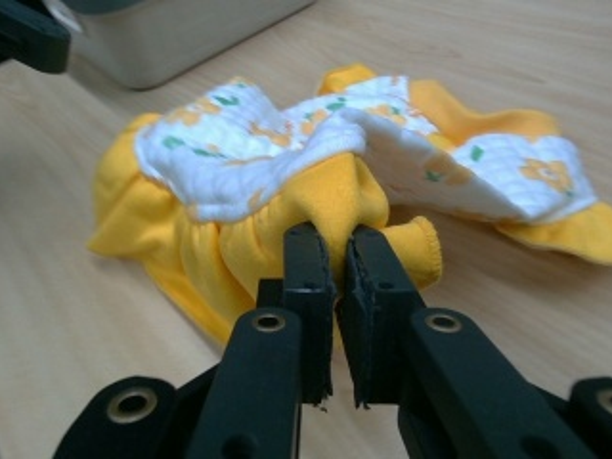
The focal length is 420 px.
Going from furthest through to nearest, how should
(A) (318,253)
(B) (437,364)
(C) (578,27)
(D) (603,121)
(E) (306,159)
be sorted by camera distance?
1. (C) (578,27)
2. (D) (603,121)
3. (E) (306,159)
4. (A) (318,253)
5. (B) (437,364)

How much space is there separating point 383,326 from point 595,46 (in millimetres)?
385

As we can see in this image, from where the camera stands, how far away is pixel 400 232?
0.120 metres

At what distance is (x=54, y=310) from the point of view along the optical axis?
23.6 cm

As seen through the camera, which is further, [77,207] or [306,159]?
[77,207]

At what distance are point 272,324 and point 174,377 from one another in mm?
154

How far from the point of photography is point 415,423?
68mm

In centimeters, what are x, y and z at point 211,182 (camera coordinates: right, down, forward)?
(-4.1, -2.0, 17.9)

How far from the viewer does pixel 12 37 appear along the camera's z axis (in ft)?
0.693

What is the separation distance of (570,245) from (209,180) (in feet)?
0.541

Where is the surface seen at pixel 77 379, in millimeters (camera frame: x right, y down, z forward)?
(-116, 76, 207)

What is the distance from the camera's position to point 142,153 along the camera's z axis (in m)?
0.215

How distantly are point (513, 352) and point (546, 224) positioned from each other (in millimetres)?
61

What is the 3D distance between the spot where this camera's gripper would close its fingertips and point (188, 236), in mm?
91

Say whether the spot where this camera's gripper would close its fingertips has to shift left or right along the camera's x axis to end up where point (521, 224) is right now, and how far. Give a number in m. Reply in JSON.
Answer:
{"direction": "right", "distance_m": 0.097}

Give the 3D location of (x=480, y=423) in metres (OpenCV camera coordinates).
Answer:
(0.020, 0.022, 0.048)

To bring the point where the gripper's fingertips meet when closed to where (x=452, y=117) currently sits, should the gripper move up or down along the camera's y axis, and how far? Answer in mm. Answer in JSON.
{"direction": "up", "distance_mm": 78}

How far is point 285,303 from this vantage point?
0.250 feet

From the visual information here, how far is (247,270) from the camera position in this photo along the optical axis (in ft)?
0.483

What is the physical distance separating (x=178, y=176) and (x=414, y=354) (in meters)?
0.157

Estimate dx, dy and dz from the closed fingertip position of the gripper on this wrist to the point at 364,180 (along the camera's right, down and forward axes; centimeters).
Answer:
(1.2, -2.1, 1.1)

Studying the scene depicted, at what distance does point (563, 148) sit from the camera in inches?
8.66

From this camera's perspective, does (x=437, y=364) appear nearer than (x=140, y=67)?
Yes

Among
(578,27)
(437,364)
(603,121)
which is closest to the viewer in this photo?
(437,364)

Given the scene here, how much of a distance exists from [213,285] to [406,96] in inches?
7.70

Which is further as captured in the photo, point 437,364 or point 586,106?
point 586,106

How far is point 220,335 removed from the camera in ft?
0.671
